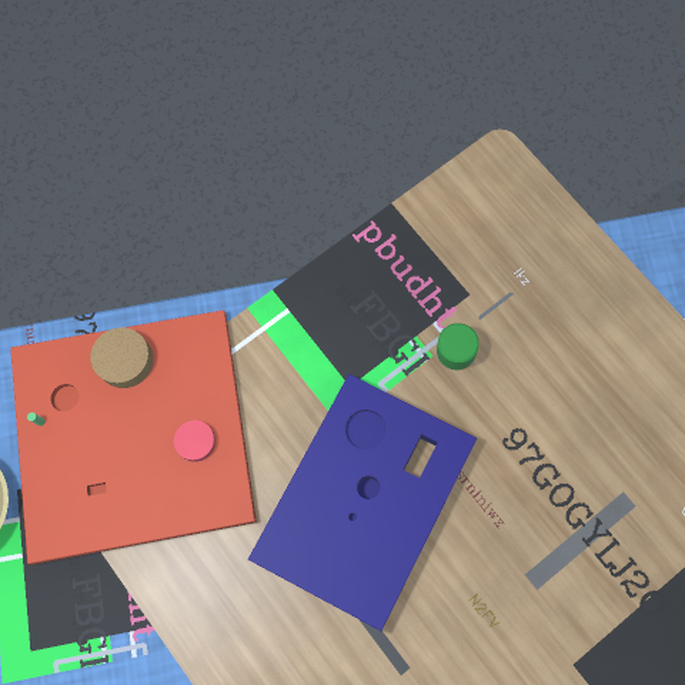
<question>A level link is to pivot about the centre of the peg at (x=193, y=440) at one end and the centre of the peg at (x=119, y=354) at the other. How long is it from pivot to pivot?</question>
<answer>about 7.6 cm</answer>
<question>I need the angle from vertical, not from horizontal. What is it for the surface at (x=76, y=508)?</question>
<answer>about 90°</answer>
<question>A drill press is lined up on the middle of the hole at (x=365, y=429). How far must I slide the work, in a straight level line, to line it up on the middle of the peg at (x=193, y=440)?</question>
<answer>about 11.4 cm</answer>
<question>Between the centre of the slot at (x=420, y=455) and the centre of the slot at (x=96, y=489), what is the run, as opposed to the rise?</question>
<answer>about 21.5 cm</answer>
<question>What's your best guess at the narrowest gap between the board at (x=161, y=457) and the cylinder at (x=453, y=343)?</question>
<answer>about 14.1 cm</answer>
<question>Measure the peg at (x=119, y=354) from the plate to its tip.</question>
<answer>about 1.6 cm</answer>
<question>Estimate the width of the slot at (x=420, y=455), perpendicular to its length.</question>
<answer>about 1.2 cm</answer>
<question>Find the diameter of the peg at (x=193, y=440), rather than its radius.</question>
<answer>about 2.7 cm</answer>
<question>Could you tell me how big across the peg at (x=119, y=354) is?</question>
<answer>about 3.9 cm</answer>
